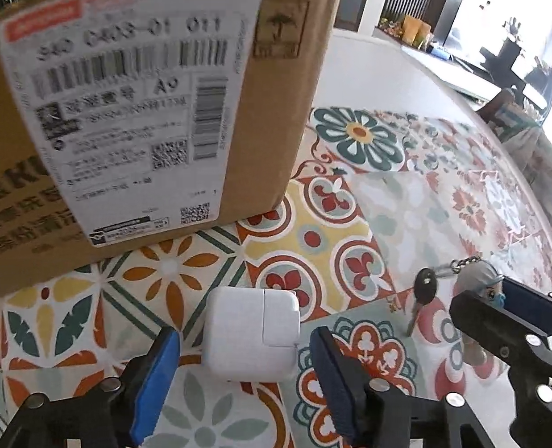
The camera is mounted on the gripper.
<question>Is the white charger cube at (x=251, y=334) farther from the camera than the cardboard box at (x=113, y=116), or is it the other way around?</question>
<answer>The white charger cube, by depth.</answer>
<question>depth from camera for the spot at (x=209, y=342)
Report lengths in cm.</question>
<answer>It's about 10.9 cm away.</answer>
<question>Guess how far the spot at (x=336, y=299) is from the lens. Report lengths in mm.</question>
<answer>Roughly 159 mm.</answer>
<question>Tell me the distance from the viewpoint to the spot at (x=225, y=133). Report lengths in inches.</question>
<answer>The spot at (x=225, y=133) sits about 4.1 in away.</answer>
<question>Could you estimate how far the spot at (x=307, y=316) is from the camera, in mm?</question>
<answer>Depth: 150 mm.</answer>
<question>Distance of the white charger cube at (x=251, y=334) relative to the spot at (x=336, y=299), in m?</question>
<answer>About 0.066 m apart.</answer>
